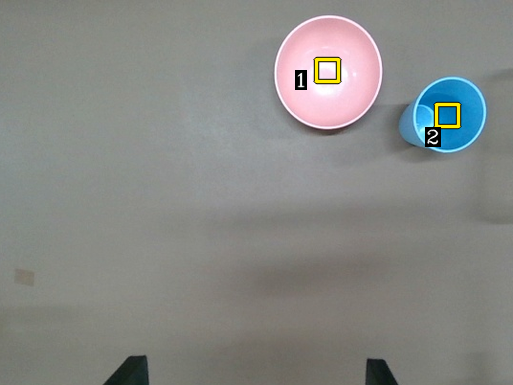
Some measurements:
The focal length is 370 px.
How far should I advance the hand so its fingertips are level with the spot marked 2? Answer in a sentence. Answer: The axial distance from the jaws to the spot marked 2 is 0.344 meters.
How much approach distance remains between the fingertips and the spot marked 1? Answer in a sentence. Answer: The approach depth from the fingertips to the spot marked 1 is about 0.363 meters.
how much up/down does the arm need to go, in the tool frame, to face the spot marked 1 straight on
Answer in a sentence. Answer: Aligning the fingers with the spot marked 1, as seen in the wrist camera, takes a vertical move of 0.236 meters up.
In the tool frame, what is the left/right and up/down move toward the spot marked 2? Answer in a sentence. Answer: To center the spot marked 2 on the tool axis, the gripper moves 0.229 meters right and 0.174 meters up.
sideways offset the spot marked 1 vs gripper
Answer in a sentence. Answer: In the left-right direction, the spot marked 1 is displaced from the claw by 0.071 meters right.
